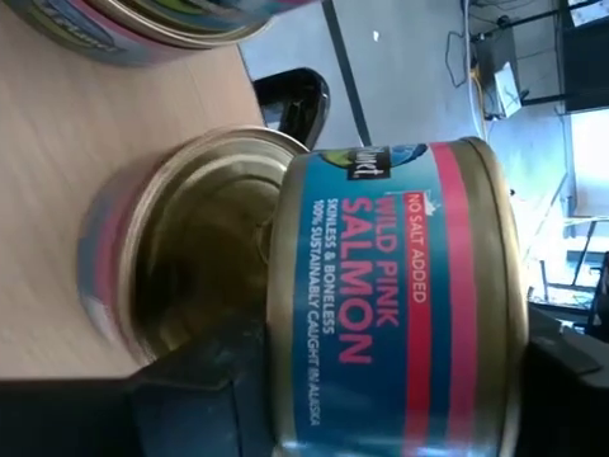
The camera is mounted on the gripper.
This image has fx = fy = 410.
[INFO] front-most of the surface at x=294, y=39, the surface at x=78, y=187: surface at x=78, y=187
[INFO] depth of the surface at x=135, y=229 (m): 0.102
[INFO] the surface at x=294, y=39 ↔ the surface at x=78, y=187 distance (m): 1.340
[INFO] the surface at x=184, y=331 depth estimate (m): 0.109
